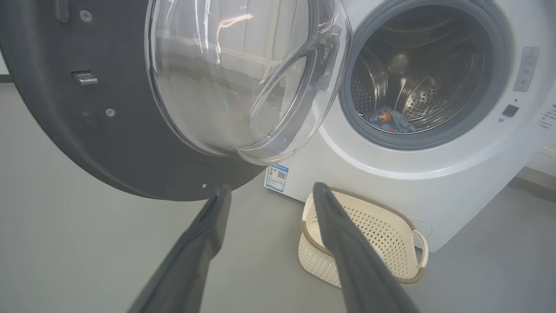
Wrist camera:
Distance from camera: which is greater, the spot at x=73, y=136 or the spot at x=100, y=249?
The spot at x=100, y=249.

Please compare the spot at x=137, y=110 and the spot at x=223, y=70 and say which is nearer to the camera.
The spot at x=137, y=110.

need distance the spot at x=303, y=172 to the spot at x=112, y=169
49.6 centimetres.

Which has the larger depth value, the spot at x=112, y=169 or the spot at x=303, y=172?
The spot at x=303, y=172.

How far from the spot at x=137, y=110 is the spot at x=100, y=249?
48.6 centimetres.

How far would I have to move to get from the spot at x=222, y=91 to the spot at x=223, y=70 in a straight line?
2.4 centimetres.

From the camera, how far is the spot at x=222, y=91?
24.3 centimetres.

